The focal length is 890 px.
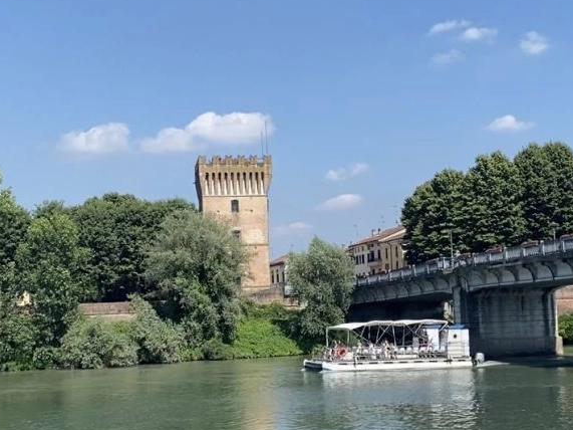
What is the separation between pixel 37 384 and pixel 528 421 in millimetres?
38084

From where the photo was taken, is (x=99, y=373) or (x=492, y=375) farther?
(x=99, y=373)

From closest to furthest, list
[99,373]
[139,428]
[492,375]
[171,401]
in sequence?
1. [139,428]
2. [171,401]
3. [492,375]
4. [99,373]

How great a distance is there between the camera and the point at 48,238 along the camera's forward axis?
3136 inches

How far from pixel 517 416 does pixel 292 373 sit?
2982cm

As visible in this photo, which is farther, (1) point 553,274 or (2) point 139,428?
(1) point 553,274

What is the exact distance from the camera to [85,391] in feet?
183

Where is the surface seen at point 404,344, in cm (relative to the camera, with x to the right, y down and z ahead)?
(1031, 1123, 7711)

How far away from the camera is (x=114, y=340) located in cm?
7863

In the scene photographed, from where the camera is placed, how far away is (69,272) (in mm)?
80116

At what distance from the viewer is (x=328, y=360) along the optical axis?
220 feet

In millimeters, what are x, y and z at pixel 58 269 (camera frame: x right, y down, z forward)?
(-20048, 4826, 78889)

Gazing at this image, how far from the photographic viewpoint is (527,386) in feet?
165

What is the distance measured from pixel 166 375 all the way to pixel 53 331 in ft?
56.3

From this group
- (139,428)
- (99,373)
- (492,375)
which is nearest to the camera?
(139,428)

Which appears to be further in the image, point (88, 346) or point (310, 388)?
point (88, 346)

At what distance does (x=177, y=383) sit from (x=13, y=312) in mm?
26283

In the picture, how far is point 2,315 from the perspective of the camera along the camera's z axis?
79.2 meters

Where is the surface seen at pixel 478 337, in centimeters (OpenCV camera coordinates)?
(1622, 1032, 7479)

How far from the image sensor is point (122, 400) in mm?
49511

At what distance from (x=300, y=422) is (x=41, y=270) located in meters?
46.2

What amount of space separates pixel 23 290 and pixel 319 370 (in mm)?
29957

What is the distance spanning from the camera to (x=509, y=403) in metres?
42.7
